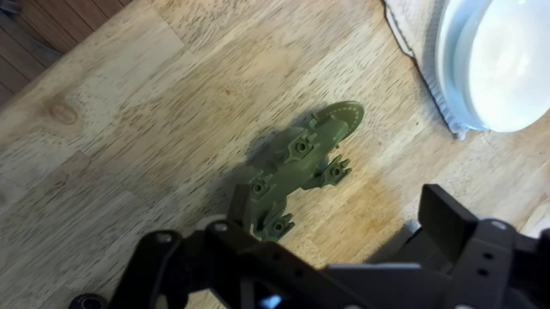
### How far is the toy @ [296, 171] from me, looking through this camera? I need it in inches.
approx. 8.5 in

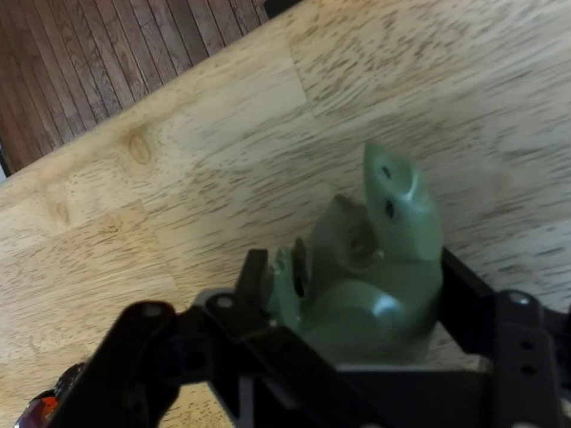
### How far is the green toy animal @ [405, 279] from me, looking through this camera? I need it in inches.
approx. 5.3 in

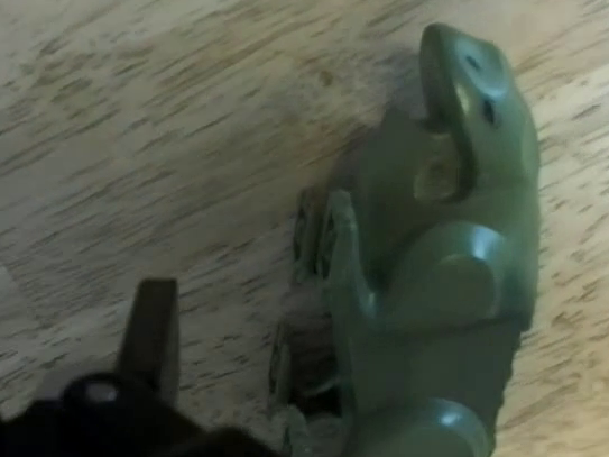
### How far is the green toy @ [449, 291] from me, looking through this camera? I need it in inches.
approx. 7.5 in

